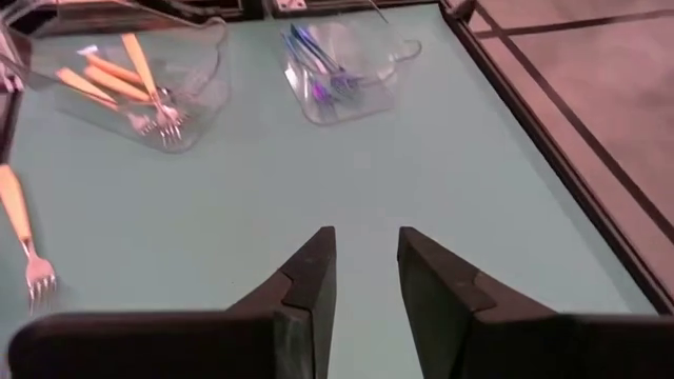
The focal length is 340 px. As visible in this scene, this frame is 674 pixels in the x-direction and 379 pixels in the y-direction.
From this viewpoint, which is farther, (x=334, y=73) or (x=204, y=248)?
(x=334, y=73)

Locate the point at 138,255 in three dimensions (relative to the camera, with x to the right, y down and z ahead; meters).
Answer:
(-0.223, 0.077, 0.388)

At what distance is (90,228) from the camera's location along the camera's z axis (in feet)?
1.309

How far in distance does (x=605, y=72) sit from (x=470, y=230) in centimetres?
224.6

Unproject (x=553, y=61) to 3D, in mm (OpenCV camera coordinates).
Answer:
(1303, -751, 2025)

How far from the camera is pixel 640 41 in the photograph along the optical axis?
2.196 meters

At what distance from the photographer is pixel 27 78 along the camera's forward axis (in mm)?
503

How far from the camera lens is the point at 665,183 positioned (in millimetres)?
1623

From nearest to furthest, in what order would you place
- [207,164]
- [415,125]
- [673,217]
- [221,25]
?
1. [207,164]
2. [415,125]
3. [221,25]
4. [673,217]

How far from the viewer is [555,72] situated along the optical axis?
197.5cm

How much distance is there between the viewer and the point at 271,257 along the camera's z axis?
402mm

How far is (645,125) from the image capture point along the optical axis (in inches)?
71.43

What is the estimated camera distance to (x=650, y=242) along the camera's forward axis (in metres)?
1.447

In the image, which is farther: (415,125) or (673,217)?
(673,217)

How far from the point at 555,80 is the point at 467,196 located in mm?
1922

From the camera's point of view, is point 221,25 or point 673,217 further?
point 673,217

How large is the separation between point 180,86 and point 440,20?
50.2 cm

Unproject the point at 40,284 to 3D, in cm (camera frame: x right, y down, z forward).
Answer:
(-31.2, 10.3, 36.2)

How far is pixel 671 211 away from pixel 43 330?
2.166m

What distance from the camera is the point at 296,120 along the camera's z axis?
512mm

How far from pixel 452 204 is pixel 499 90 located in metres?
0.254

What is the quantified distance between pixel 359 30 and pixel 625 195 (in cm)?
162.3

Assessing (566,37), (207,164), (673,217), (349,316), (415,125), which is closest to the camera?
(349,316)
